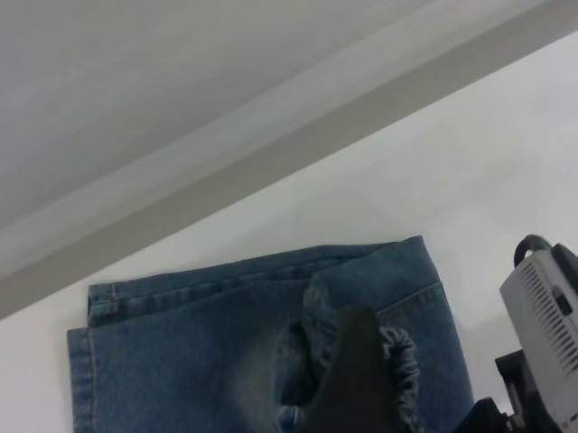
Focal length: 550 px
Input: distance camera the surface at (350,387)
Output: 3.6 inches.
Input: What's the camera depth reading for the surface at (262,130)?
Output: 18.9 inches.
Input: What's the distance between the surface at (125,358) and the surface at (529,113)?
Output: 15.8 inches.
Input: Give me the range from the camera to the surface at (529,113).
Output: 19.4 inches.
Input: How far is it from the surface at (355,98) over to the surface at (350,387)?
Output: 16.6 inches.
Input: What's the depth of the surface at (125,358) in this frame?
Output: 17.2 inches.
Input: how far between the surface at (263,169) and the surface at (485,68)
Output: 8.7 inches.
